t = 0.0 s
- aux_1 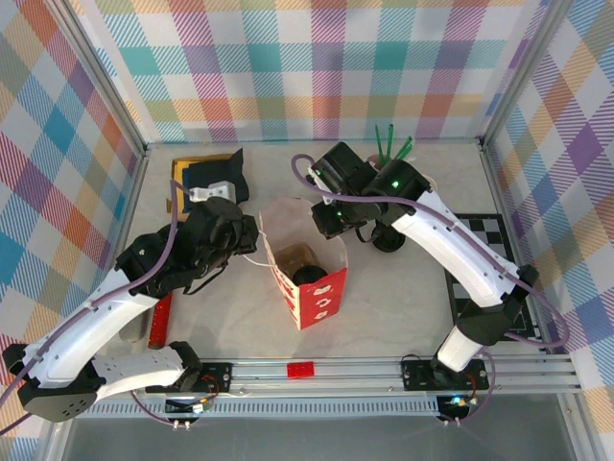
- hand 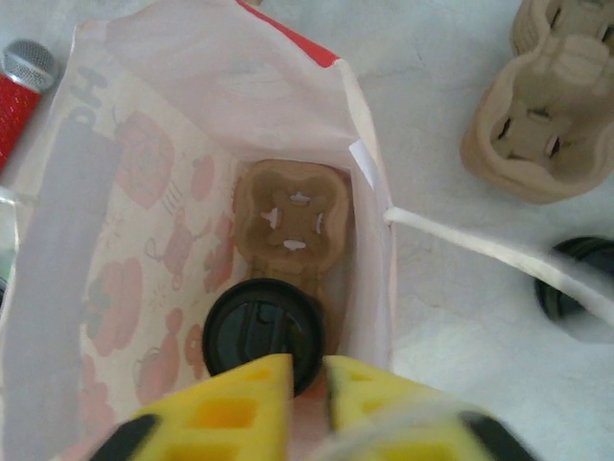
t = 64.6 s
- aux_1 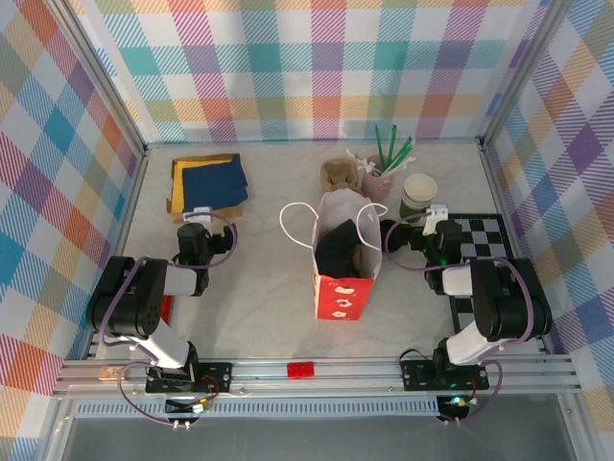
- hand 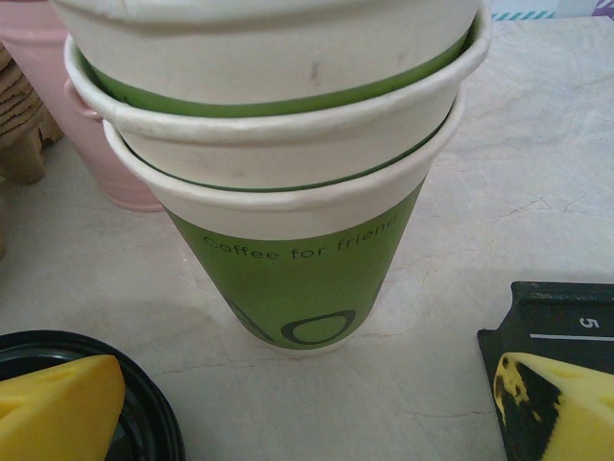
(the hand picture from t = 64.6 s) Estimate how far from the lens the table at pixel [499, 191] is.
~8.5 in
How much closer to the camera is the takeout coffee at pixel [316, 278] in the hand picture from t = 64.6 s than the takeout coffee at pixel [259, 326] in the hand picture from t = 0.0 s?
6.3 in
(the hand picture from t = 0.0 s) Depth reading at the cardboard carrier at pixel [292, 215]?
~15.1 in
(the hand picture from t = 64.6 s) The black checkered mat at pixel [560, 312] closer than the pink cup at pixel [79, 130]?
yes
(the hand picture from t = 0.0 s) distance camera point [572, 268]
~12.4 in
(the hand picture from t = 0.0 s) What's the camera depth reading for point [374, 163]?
~5.3 in
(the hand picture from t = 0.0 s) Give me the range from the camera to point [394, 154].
~15.2 in
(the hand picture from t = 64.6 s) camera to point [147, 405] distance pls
~4.4 in
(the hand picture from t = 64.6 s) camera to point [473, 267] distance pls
~7.3 in
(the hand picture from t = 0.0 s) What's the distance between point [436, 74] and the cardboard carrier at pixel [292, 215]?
~8.2 in
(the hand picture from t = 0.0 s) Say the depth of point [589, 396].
~13.7 in
